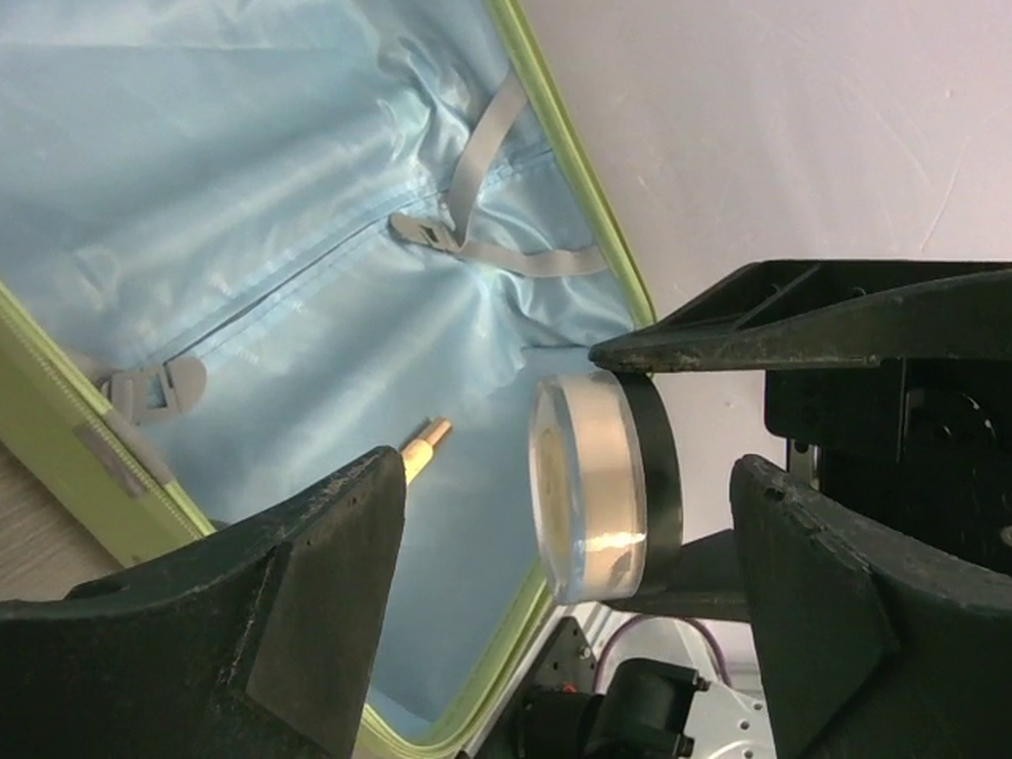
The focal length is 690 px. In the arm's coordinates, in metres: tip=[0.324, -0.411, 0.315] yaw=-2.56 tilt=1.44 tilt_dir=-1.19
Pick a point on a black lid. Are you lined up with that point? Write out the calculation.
Black lid: at (660, 481)
Spot straight below the gripper: (35, 589)
Error right in the image: about 0.026 m
Error up in the image: about 0.001 m
Image right, in the arm's axes = (cos(yaw), sin(yaw)) = (cos(-2.56), sin(-2.56)) = (-0.836, -0.549)
Image up, in the arm's axes = (-sin(yaw), cos(yaw)) = (0.549, -0.836)
Move = error right * image right + error up * image up = 0.026 * (-0.836, -0.549) + 0.001 * (0.549, -0.836) = (-0.021, -0.015) m
Goal = tip + move = (0.324, -0.411) + (-0.021, -0.015) = (0.303, -0.426) m
Length of the move = sqrt((-0.021)^2 + (-0.015)^2) = 0.026 m
Lined up (within 0.02 m)? 0.026 >= 0.02, so no
